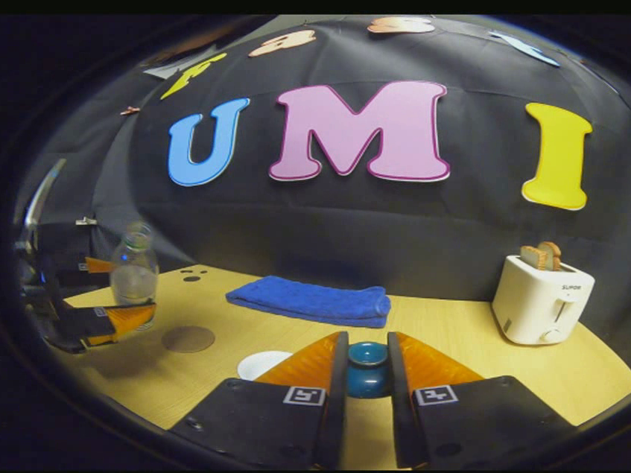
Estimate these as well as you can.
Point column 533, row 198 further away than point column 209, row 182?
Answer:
No
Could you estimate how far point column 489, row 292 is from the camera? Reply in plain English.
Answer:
37.6 cm.
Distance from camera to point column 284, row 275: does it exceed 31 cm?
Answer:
Yes
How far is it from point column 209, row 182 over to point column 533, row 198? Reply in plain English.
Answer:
My estimate is 79.5 cm.
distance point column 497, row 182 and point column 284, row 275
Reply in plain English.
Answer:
Approximately 55.1 cm.
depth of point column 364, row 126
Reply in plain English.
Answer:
Roughly 38.3 cm from the viewpoint.
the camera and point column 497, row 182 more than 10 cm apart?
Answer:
Yes
